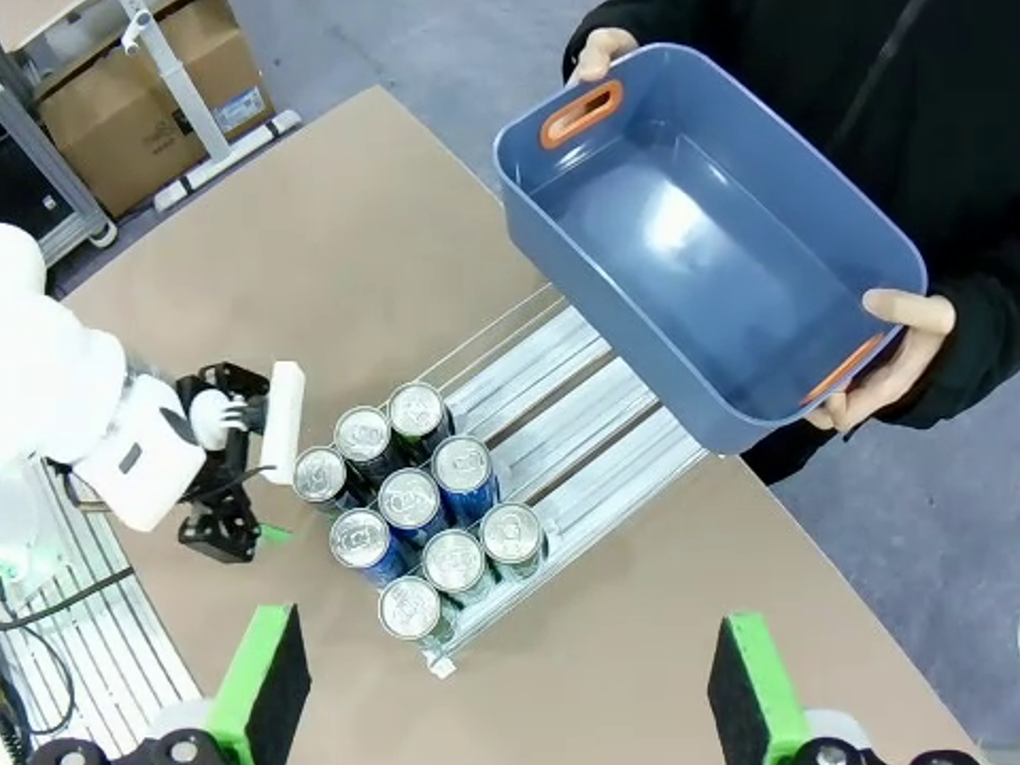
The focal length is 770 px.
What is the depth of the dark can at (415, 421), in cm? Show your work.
Actual size ≈ 5.2 cm
Endpoints: (396, 435), (443, 403)
Apparent size = √((443 - 396)² + (435 - 403)²) = 57 px
Depth = focal length × actual size / apparent size = 770 × 5.2 / 57 = 70.2 cm
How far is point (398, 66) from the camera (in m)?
2.133
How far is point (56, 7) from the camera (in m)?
1.278
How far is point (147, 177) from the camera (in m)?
1.994
